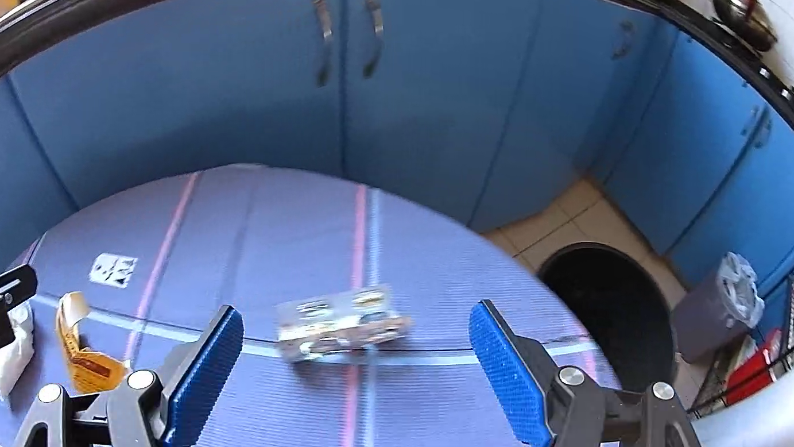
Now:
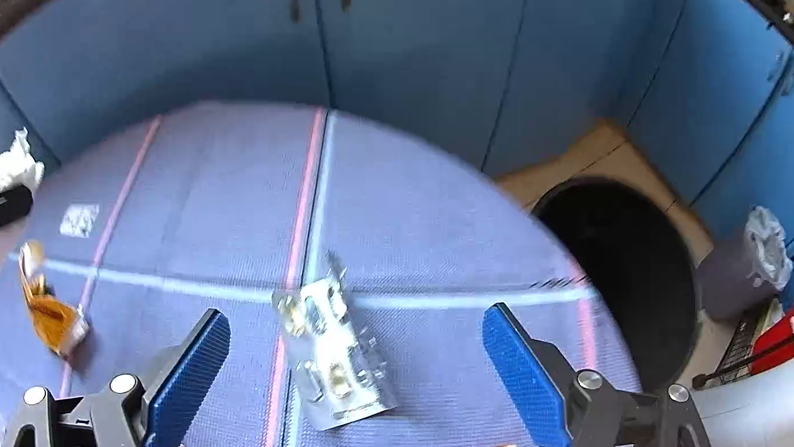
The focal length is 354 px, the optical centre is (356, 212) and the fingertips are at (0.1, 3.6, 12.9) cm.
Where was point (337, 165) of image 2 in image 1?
[385, 239]
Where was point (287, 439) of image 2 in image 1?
out of view
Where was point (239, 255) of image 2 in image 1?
[298, 318]
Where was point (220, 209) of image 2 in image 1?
[275, 274]
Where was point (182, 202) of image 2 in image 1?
[233, 264]
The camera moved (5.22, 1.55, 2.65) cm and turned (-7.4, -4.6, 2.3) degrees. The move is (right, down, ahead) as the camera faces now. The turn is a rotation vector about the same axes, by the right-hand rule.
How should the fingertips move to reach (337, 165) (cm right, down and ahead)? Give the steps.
In image 1: (385, 239)
Lens distortion: small
Corrected for the turn = (385, 239) rotated by (7.4, 4.6, -2.3) degrees = (414, 191)
Parallax in x = 414 - 337 = 77 px
Pixels from centre = 414 - 356 = 58 px
Depth = (focal length · move right - pixels from centre · move ahead) / parallax = (354 · 5.22 - 58 · 2.65) / 77 = (1847.88 - 153.7) / 77 = 1694.18 / 77 = 22.0 cm
Right of the camera = (x - centre x) · depth / focal length = (337 - 356) · 22.0 / 354 = -1.2 cm
Down from the camera = (y - centre y) · depth / focal length = (165 - 212) · 22.0 / 354 = -2.9 cm
Offset = (right, down, depth) - fingertips = (-1.2, -2.9, 22.0) - (0.1, 3.6, 12.9) = (-1.3, -6.5, 9.1) cm
If I closed now, would that point be between the fingertips? no
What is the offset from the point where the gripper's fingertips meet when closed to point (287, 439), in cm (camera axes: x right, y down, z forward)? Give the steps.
In image 1: out of view, so can't triangulate
Estimated depth ≈ 14.0 cm
Right of the camera ≈ -3.2 cm
Down from the camera ≈ 10.7 cm
Offset = (right, down, depth) - fingertips = (-3.2, 10.7, 14.0) - (0.1, 3.6, 12.9) = (-3.3, 7.1, 1.1) cm
If I closed now, would that point be between the fingertips? no
